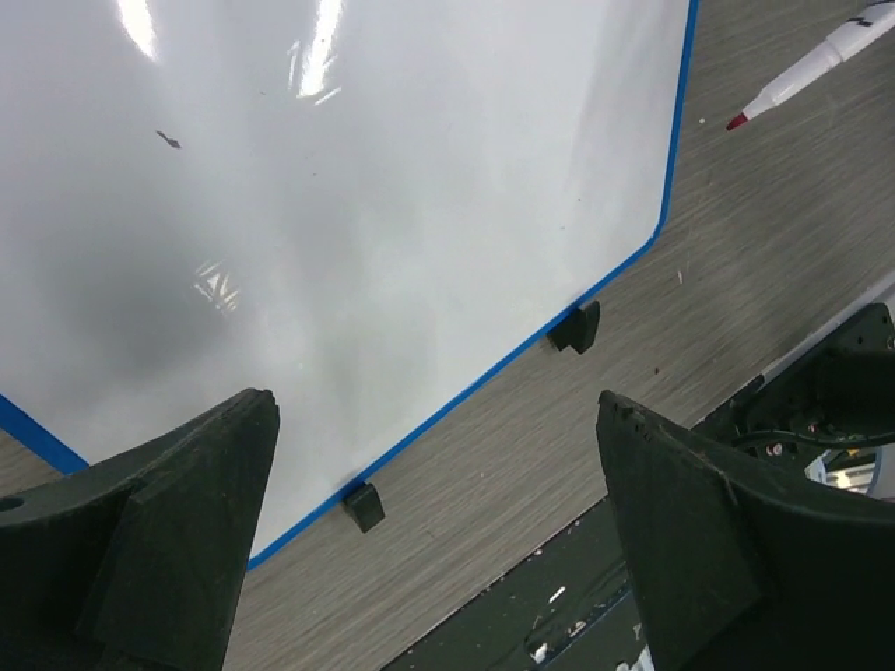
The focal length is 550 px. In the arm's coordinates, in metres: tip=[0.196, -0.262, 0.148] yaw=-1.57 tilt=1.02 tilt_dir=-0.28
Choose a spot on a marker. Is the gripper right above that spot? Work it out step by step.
Marker: at (864, 28)
Spot straight below the gripper: (356, 398)
Error right in the image ≈ 0.121 m
Error up in the image ≈ 0.114 m
Image right, in the arm's axes = (cos(yaw), sin(yaw)) = (cos(-1.57), sin(-1.57)) = (0.001, -1.000)
Image up, in the arm's axes = (-sin(yaw), cos(yaw)) = (1.000, 0.001)
Move = error right · image right + error up · image up = 0.121 · (0.001, -1.000) + 0.114 · (1.000, 0.001) = (0.114, -0.121) m
Goal = tip + move = (0.196, -0.262) + (0.114, -0.121) = (0.310, -0.383) m
Length of the move = √(0.114² + (-0.121)²) = 0.166 m
Lined up (within 0.02 m)? 0.166 ≥ 0.02, so no
